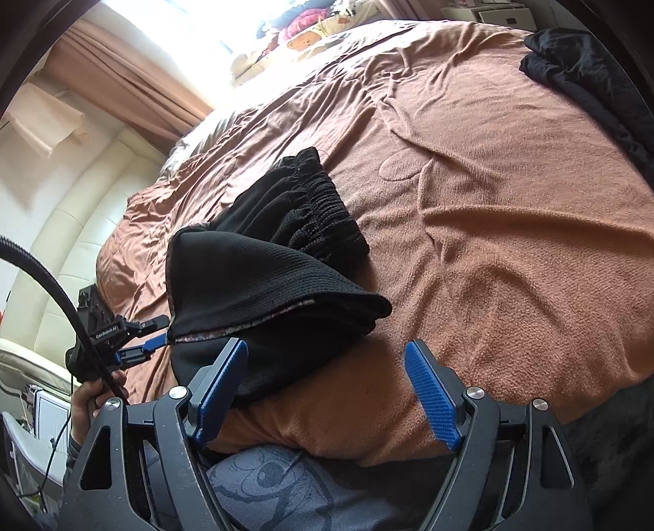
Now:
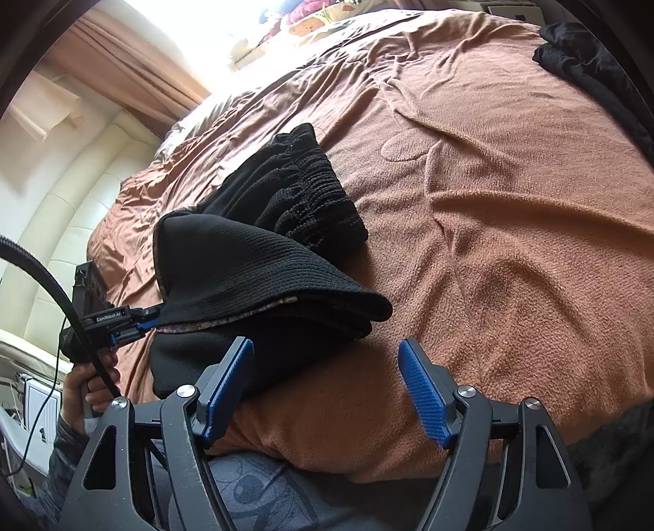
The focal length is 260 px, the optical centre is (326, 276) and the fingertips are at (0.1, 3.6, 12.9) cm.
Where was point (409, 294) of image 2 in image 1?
[405, 298]
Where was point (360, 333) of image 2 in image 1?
[367, 329]
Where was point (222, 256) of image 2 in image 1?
[240, 270]
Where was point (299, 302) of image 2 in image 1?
[316, 304]
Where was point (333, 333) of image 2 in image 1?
[342, 332]
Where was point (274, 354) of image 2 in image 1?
[292, 353]
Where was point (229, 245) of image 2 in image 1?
[247, 261]
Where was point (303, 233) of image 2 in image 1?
[314, 250]
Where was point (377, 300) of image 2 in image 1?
[380, 301]
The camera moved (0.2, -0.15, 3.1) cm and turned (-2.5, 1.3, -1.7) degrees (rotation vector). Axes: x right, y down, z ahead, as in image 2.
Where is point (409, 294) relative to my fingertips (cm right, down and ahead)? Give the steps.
Same point in image 1: (405, 298)
Lens distortion: small
Without the rotation = (405, 298) rotated by (2.5, -1.3, 1.7) degrees = (398, 289)
Disparity in x = 398 - 409 = -11 px
Pixels from centre = 398 - 326 = 72 px
Depth = (focal length * move right - pixels from centre * move ahead) / disparity = (260 * 0.2 - 72 * 3.1) / (-11) = (52 - 223.2) / (-11) = -171.2 / (-11) = 15.6 cm
Right of the camera ~ 5.1 cm
Down from the camera ~ 1.2 cm
Offset = (right, down, depth) - fingertips = (5.1, 1.2, 15.6) - (0.1, 3.6, 12.9) = (5.0, -2.4, 2.7) cm
Would closing now pinch that exact spot? no
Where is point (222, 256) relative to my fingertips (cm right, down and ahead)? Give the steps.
Same point in image 1: (240, 270)
Lens distortion: too large to triangulate
Depth by eye ~ 19.8 cm
Right of the camera ~ -8.4 cm
Down from the camera ~ -1.6 cm
Offset = (right, down, depth) - fingertips = (-8.4, -1.6, 19.8) - (0.1, 3.6, 12.9) = (-8.5, -5.2, 6.9) cm
Would closing now pinch that exact spot? no
